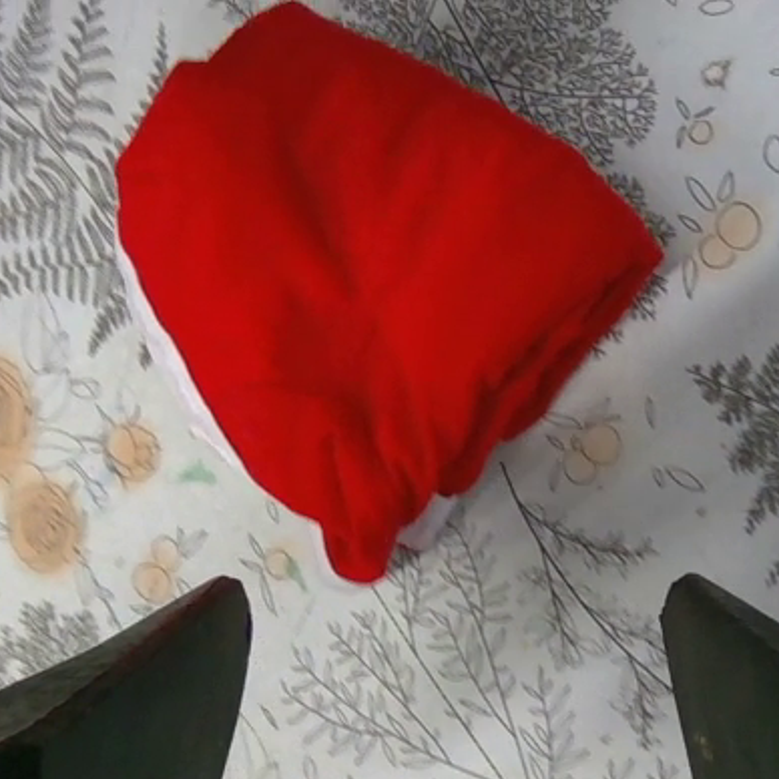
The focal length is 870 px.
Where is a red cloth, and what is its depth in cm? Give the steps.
Location: (396, 257)
Edges: (203, 394), (496, 105)
Size in pixels = sqrt((496 - 203)^2 + (394 - 105)^2) = 412 px
Physical size: about 9.0 cm
Distance = focal length * physical size / size in pixels = 870 * 9.0 / 412 = 19.0 cm
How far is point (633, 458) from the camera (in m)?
0.210
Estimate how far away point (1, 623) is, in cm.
26.9
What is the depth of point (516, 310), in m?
0.174
